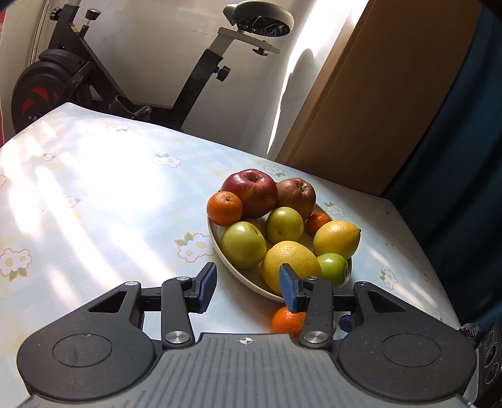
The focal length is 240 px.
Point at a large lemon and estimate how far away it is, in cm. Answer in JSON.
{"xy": [337, 237], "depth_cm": 26.6}
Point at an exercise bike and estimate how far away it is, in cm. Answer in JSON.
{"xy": [77, 75], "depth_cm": 52.9}
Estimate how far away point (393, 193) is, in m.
0.59
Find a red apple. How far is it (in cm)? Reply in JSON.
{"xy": [255, 187], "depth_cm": 26.4}
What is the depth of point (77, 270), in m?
0.17
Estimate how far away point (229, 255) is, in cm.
22.3
